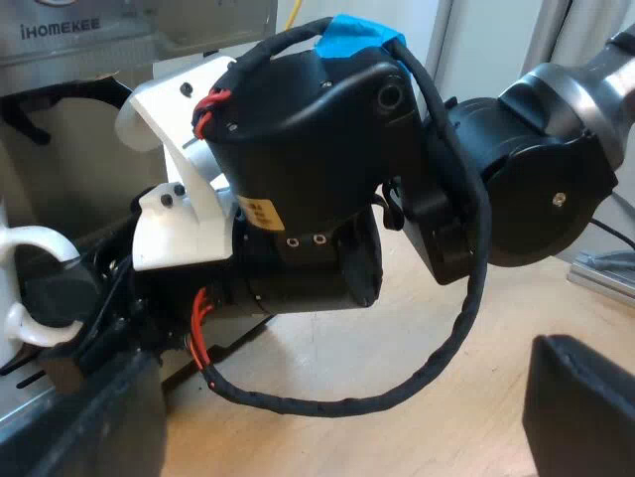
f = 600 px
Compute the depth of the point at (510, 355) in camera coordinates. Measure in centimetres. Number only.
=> 50.7
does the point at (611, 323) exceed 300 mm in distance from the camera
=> Yes
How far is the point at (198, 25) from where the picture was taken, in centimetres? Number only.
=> 32.6
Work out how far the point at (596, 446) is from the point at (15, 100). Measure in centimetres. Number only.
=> 31.9
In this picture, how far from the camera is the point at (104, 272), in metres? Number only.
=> 0.289
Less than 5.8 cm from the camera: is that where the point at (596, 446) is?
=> No
